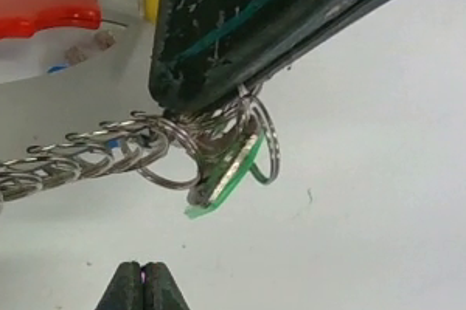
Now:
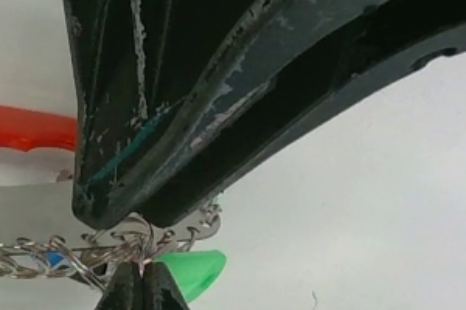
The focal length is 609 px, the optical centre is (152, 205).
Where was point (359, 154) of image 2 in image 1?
[359, 41]
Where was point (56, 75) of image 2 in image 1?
out of view
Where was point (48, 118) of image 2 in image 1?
out of view
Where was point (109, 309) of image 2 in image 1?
on the gripper
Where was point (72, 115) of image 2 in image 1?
out of view
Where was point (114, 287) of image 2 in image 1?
on the gripper
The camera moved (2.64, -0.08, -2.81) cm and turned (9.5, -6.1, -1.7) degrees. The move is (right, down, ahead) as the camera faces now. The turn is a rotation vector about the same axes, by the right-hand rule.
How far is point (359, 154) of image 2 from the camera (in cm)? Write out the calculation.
Match in image 1: (359, 41)
Lens distortion: small
Corrected for the turn = (359, 41) rotated by (-9.5, 6.1, 1.7) degrees = (430, 148)
Parallax in x = 430 - 359 = 71 px
Pixels from centre = 430 - 152 = 278 px
Depth = (focal length × move right - pixels from centre × move ahead) / parallax = (609 × 2.64 - 278 × (-2.81)) / 71 = (1607.76 - (-781.18)) / 71 = 2388.94 / 71 = 33.6 cm
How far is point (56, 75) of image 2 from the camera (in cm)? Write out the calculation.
Match in image 1: out of view, so can't triangulate
Depth by eye ≈ 23.6 cm
